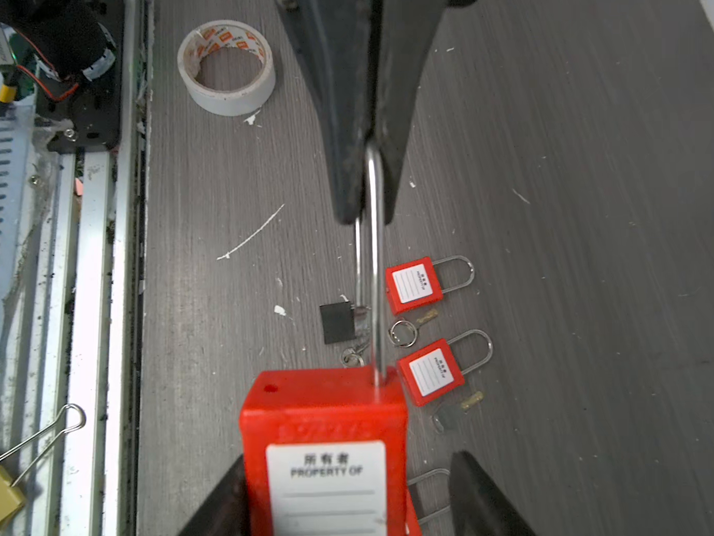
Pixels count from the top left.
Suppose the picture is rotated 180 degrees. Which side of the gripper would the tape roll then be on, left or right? Right.
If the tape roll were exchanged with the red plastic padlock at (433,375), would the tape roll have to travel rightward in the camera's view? Yes.
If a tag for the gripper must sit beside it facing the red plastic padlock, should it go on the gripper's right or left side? Right.
